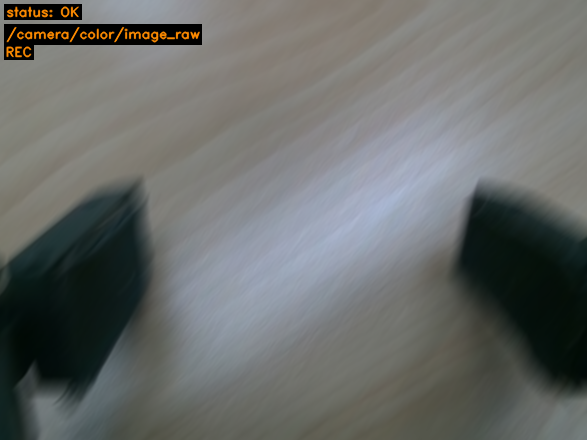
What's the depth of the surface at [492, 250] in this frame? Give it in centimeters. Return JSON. {"result_cm": 8.2}
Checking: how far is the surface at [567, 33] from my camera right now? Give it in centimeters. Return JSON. {"result_cm": 14.5}
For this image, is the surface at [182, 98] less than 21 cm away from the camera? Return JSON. {"result": true}
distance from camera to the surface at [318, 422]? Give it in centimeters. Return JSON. {"result_cm": 8.9}
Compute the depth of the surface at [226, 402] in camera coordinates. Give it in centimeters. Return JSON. {"result_cm": 9.0}
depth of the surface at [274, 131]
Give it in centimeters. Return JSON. {"result_cm": 12.1}
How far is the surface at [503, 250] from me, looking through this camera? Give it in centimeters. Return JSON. {"result_cm": 7.9}
